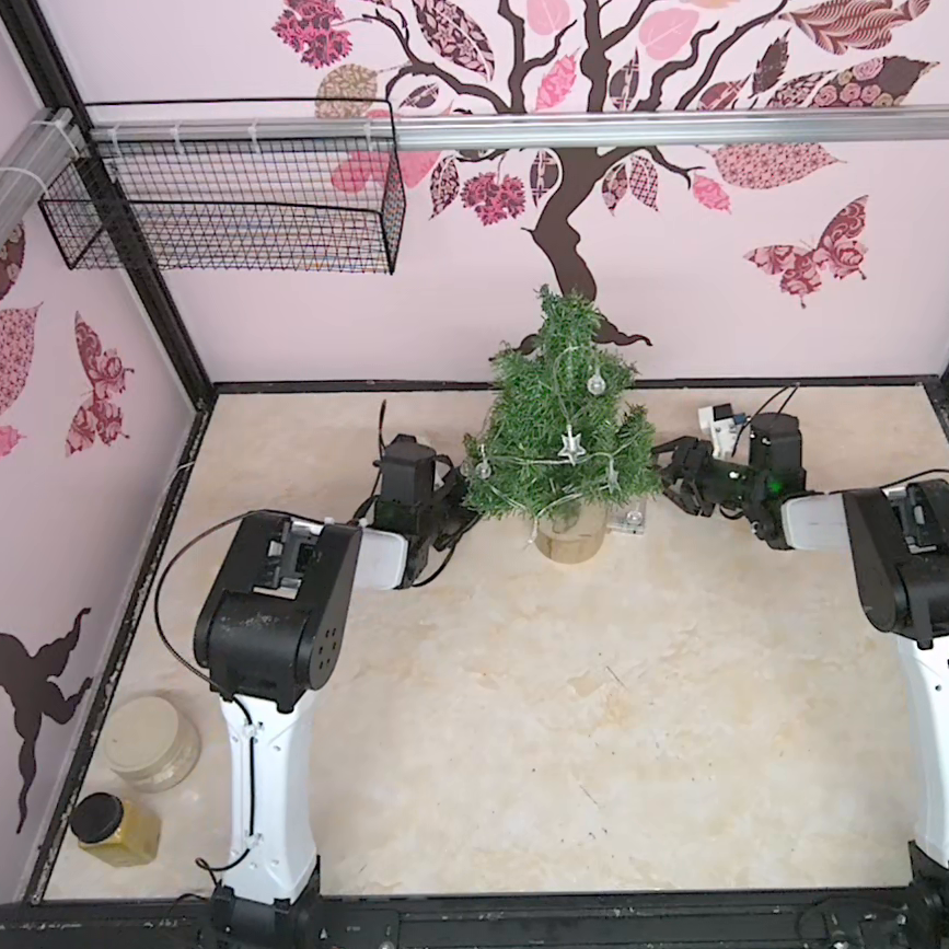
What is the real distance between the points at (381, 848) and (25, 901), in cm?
37.9
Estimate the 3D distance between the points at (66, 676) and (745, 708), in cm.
79.6
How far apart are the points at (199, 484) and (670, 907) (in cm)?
80.7
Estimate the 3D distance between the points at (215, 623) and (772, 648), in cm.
64.5
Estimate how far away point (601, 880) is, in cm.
79.6
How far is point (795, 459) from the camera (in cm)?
93.7
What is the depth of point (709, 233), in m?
1.093
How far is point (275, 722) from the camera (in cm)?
58.8
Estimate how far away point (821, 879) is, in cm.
80.2
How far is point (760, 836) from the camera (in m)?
0.824
